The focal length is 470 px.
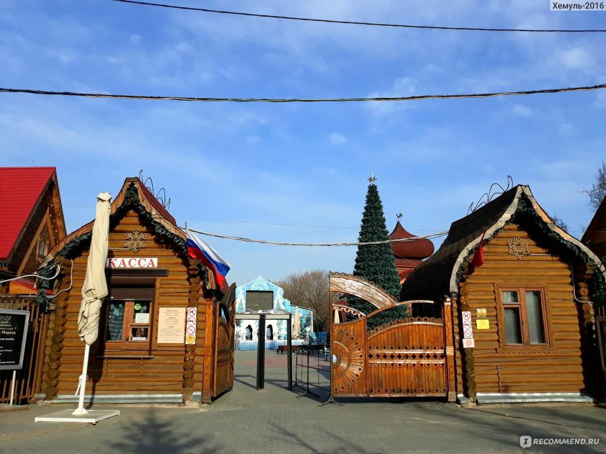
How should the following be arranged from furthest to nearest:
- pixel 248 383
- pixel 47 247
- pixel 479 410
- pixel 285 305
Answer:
pixel 285 305
pixel 47 247
pixel 248 383
pixel 479 410

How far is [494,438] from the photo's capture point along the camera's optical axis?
8258 mm

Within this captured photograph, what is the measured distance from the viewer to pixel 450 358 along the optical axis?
39.1 feet

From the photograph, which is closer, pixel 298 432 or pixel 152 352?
pixel 298 432

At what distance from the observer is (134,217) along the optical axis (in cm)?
1243

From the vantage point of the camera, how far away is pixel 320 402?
12664mm

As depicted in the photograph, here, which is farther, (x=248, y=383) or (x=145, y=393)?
(x=248, y=383)

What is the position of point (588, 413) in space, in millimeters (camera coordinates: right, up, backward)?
(6493, -4259, -10617)

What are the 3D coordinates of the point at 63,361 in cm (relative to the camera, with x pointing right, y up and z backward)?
(-603, -337, -1171)

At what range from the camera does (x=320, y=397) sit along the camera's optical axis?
13.6 metres

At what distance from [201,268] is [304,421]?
435 cm

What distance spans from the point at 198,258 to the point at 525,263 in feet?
28.3

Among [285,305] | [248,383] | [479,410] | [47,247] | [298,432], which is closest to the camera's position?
[298,432]

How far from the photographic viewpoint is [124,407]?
11.1 meters

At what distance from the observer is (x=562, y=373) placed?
12.0m

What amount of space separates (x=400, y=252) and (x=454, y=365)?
23.9 m

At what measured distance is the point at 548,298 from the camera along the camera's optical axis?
12.4 metres

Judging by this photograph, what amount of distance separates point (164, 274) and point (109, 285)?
1470 millimetres

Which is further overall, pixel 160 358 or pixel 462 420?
pixel 160 358

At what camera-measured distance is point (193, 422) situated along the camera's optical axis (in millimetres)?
9539

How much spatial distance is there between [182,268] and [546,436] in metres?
8.80

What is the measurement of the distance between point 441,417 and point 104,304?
862cm

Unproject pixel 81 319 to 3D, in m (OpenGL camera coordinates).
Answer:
(-4.73, -1.98, -9.98)
